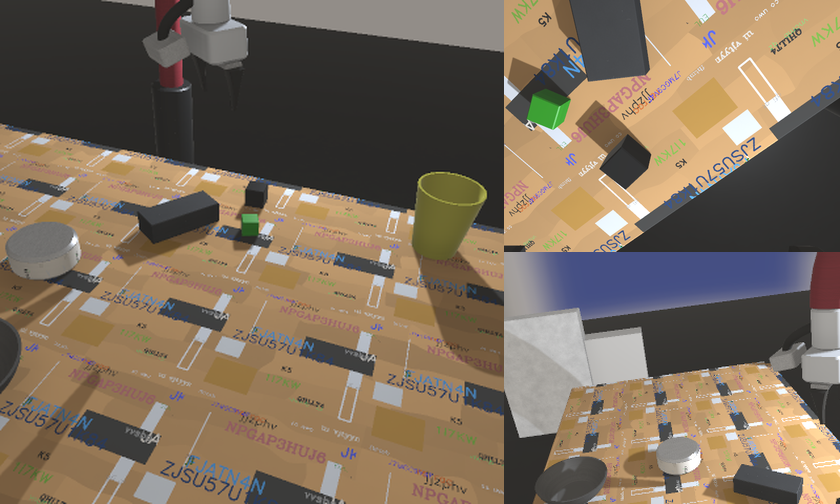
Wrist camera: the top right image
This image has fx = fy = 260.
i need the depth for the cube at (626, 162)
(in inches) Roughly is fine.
8 inches
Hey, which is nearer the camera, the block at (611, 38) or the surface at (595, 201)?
The block at (611, 38)
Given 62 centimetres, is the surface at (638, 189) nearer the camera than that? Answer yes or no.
Yes
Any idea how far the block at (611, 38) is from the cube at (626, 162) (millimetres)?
98 millimetres
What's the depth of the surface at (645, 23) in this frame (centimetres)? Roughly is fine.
20 centimetres
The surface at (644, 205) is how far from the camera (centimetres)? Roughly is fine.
26 centimetres
